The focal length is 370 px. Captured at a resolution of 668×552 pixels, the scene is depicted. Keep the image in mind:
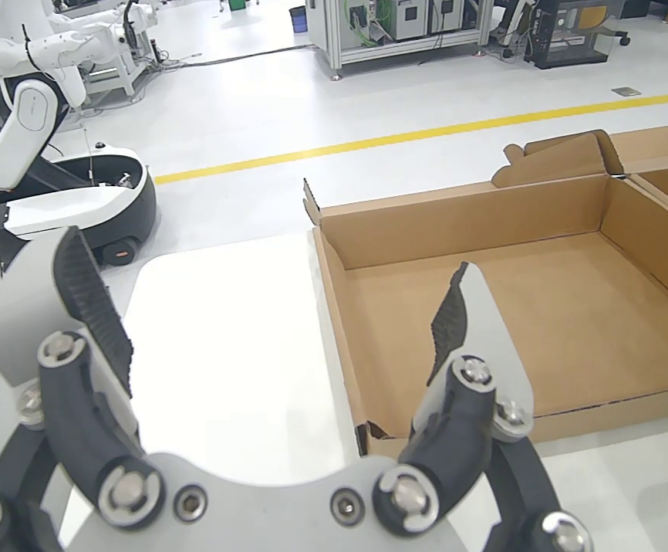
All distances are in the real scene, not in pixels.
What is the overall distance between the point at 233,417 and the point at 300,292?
0.153 meters

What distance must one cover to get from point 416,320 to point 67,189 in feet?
5.258

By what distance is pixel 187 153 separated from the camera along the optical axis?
2.192m

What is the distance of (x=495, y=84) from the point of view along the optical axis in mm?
2467

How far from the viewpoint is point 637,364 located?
0.330m

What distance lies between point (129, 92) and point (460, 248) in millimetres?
3583

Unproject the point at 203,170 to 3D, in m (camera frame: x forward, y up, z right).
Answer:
(2.027, 0.615, -0.753)

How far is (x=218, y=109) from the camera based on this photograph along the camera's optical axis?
8.651 ft

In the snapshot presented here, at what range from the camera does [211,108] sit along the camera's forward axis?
8.758 ft

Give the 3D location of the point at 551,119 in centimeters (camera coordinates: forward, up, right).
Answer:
(209.7, 84.3, 117.0)

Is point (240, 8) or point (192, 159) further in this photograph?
point (240, 8)

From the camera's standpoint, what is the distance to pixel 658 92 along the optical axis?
2257 mm

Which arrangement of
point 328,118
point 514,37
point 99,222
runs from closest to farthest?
point 99,222, point 328,118, point 514,37

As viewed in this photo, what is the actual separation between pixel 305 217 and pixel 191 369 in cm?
136.6

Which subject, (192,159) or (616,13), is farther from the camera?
(616,13)

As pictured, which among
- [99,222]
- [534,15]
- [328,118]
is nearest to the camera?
[99,222]

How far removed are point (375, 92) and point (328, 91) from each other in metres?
0.351

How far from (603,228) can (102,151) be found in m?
1.735

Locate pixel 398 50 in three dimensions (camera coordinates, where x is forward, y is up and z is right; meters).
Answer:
(2.763, 1.704, 0.498)

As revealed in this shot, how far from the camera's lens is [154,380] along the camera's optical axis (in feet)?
1.123

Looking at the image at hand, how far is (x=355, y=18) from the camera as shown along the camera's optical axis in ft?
8.689

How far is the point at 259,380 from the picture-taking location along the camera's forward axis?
0.345 meters
